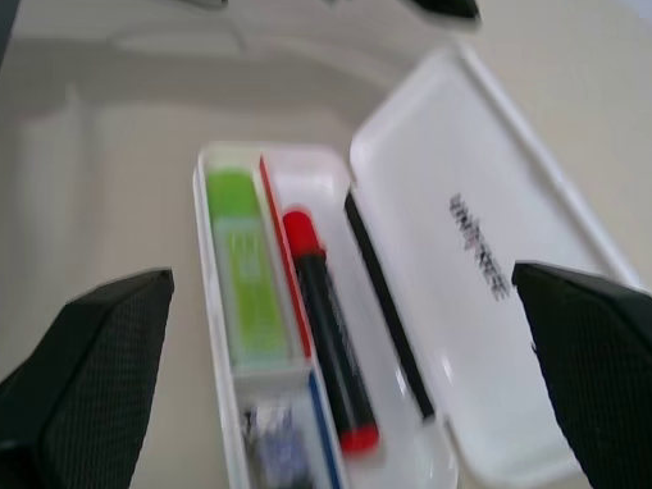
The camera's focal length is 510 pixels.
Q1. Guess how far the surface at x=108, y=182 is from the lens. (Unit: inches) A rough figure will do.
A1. 10 in.

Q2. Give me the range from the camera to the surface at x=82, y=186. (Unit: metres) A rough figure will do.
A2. 0.26 m or so.

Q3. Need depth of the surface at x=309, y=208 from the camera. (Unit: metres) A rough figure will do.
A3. The surface at x=309, y=208 sits about 0.29 m away.

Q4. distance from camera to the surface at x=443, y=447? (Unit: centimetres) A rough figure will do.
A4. The surface at x=443, y=447 sits about 22 cm away.

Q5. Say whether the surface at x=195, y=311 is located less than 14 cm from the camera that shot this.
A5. No

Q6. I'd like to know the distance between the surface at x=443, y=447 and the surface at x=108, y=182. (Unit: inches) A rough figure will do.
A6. Just about 8 in.

